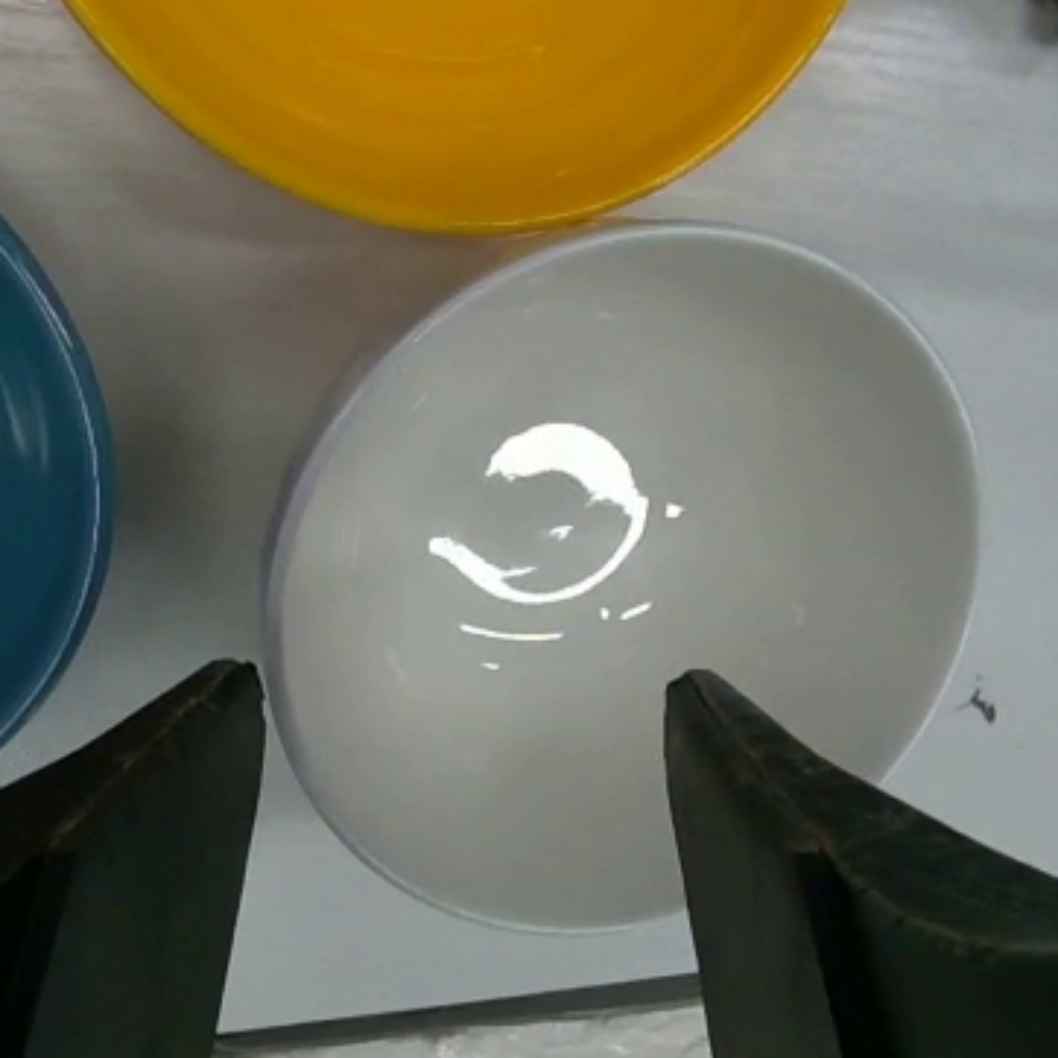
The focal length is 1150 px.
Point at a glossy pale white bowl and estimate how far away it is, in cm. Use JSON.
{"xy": [667, 451], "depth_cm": 22.8}
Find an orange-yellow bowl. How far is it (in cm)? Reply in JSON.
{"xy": [428, 39], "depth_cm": 17.0}
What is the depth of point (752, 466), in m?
0.21
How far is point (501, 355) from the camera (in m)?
0.21
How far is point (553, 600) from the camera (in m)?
0.24
